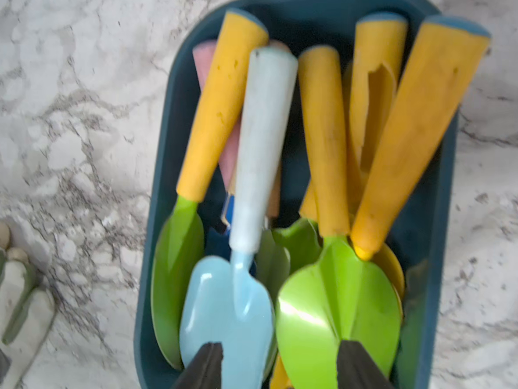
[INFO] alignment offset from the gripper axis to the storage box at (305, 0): Right: 2cm; up: 10cm
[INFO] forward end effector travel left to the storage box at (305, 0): 13cm
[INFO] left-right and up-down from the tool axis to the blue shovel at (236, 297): Left: 2cm; down: 4cm
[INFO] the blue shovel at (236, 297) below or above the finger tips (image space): Above
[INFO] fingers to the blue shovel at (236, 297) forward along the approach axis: 7cm
